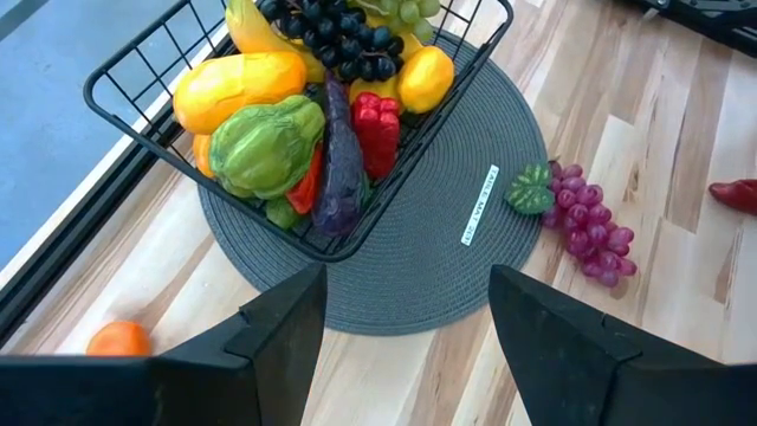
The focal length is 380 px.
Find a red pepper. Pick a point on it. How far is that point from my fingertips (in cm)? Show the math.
Where the fingertips would meet: pixel (416, 283), depth ≈ 11.0 cm
Red pepper: pixel (374, 110), depth ≈ 33.8 cm
Ahead = object depth − fingertip depth = 33.8 − 11.0 = 22.8 cm
Right of the fingertips ≈ -1.6 cm
Down from the fingertips ≈ -11.3 cm
Total distance = √(ahead² + right² + down²) = √(22.8² + (-1.6)² + (-11.3)²) = 25.5 cm
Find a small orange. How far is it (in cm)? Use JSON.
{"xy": [122, 337], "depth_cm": 29.7}
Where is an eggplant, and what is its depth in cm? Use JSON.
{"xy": [337, 208], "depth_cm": 28.7}
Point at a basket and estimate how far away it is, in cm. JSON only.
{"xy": [187, 30], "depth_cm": 143.7}
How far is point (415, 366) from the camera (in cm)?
34.3
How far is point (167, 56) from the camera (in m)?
1.39
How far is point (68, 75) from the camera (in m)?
1.33
